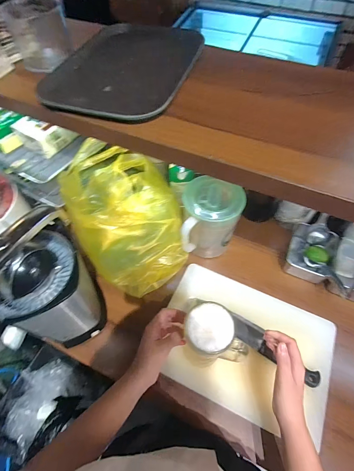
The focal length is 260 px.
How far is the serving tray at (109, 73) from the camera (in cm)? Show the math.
Opposite edges: (37, 96), (203, 37)
Actual size ≈ 35.3 cm
Size in the image = √((203 − 37)² + (96 − 37)²) = 176 px
Distance = focal length × actual size / size in the image = 260 × 35.3 / 176 = 52.1 cm
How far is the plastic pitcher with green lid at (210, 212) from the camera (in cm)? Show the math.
Opposite edges: (207, 175), (207, 258)
Actual size ≈ 20.1 cm
Size in the image = 258 − 175 = 83 px
Distance = focal length × actual size / size in the image = 260 × 20.1 / 83 = 63.0 cm
